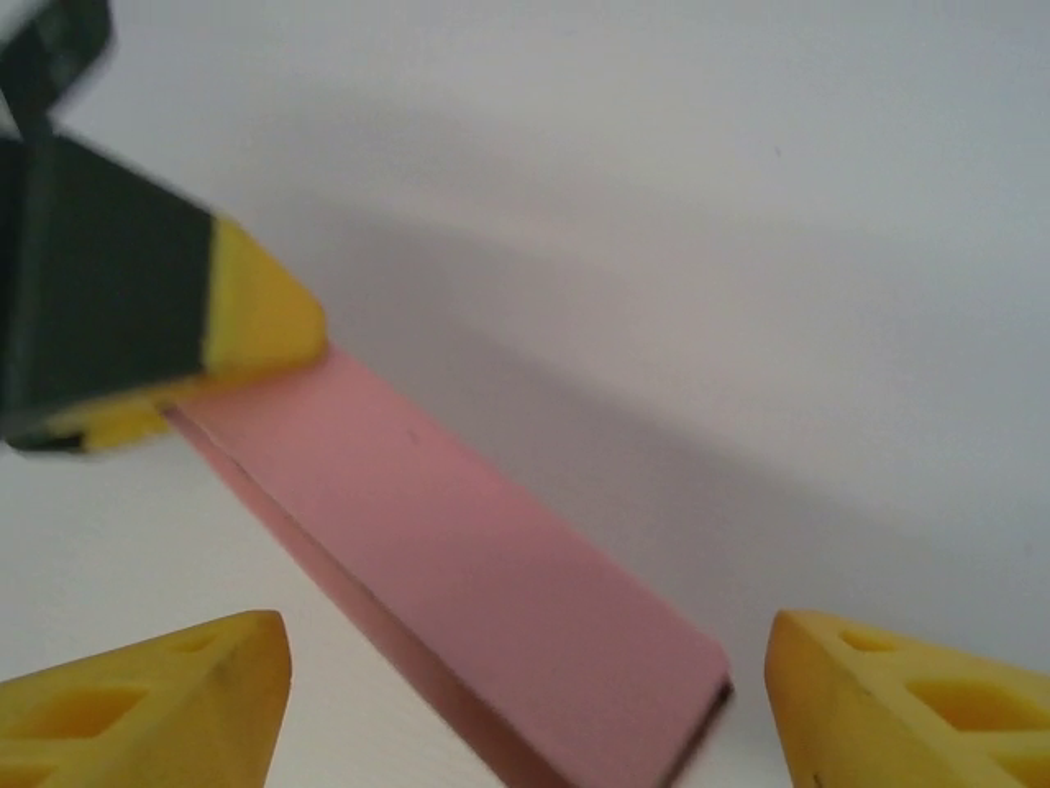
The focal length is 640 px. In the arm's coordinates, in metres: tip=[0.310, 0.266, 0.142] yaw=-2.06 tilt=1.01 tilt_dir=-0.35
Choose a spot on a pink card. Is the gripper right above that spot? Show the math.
Pink card: at (355, 439)
Where the gripper would land: (616, 708)
Error right in the picture ≈ -0.046 m
Error up in the picture ≈ 0.049 m
Picture right, in the arm's axes = (cos(yaw), sin(yaw)) = (cos(-2.06), sin(-2.06)) = (-0.470, -0.883)
Picture up, in the arm's axes = (-sin(yaw), cos(yaw)) = (0.883, -0.470)
Move = error right * picture right + error up * picture up = -0.046 * (-0.470, -0.883) + 0.049 * (0.883, -0.470) = (0.065, 0.018) m
Target = tip + move = (0.310, 0.266) + (0.065, 0.018) = (0.375, 0.284) m
Length of the move = sqrt(0.065^2 + 0.018^2) = 0.067 m
Lined up (within 0.02 m)? 0.067 >= 0.02, so no
